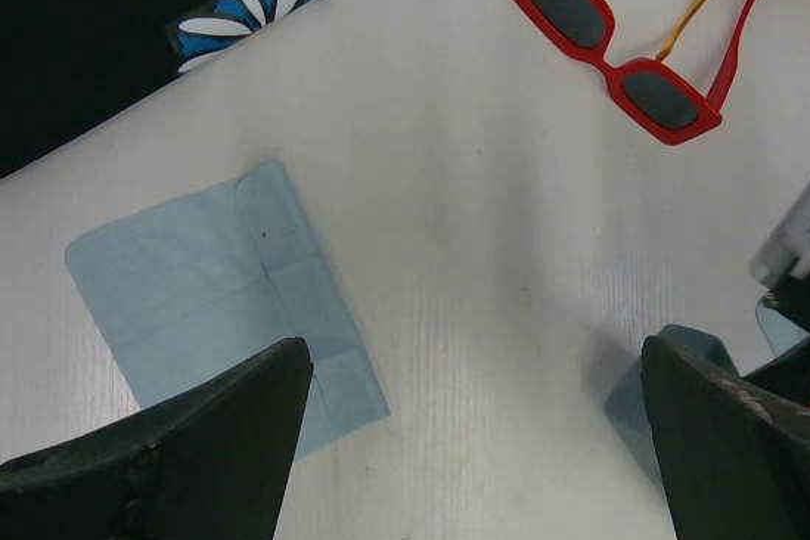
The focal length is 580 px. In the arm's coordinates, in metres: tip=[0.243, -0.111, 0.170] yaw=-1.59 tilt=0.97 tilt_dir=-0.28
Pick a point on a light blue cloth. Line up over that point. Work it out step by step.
Light blue cloth: at (195, 282)
Spot straight below the gripper: (367, 324)
Error right in the picture ≈ -0.080 m
Error up in the picture ≈ 0.021 m
Picture right, in the arm's axes = (cos(yaw), sin(yaw)) = (cos(-1.59), sin(-1.59)) = (-0.019, -1.000)
Picture up, in the arm's axes = (-sin(yaw), cos(yaw)) = (1.000, -0.019)
Move = error right × picture right + error up × picture up = -0.080 × (-0.019, -1.000) + 0.021 × (1.000, -0.019) = (0.023, 0.080) m
Target = tip + move = (0.243, -0.111) + (0.023, 0.080) = (0.266, -0.031) m
Distance to move = √(0.023² + 0.080²) = 0.083 m
Lined up to begin with (within 0.02 m)? 0.083 ≥ 0.02, so no
